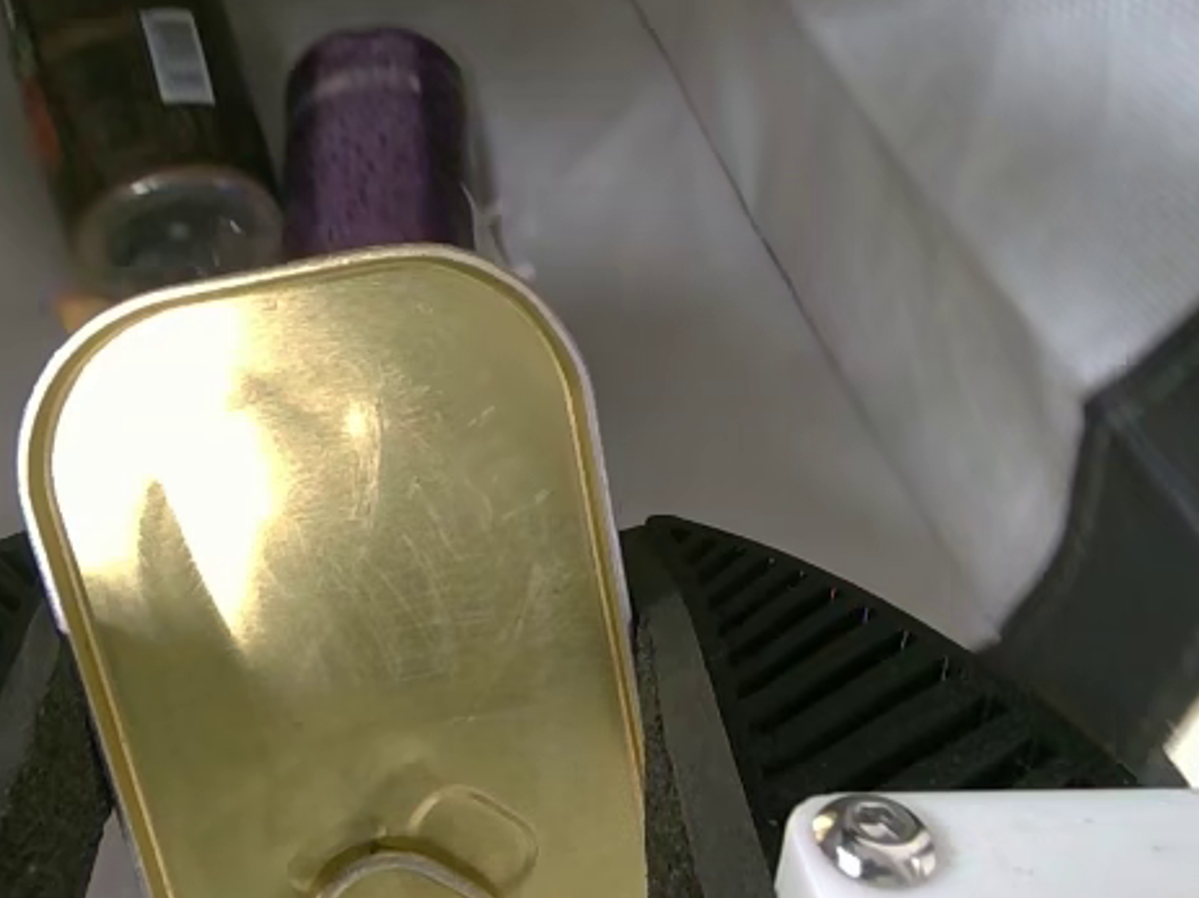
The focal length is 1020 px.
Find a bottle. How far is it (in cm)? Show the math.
Location: (143, 86)
Edge pixels: (26, 121), (239, 65)
Size in pixels = √((239 - 26)² + (121 - 65)²) = 220 px
Physical size ≈ 6.2 cm
Depth = focal length × physical size / size in pixels = 1020 × 6.2 / 220 = 28.7 cm
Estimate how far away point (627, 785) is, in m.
0.102
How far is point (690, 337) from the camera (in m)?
0.311
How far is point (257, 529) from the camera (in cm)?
9.7
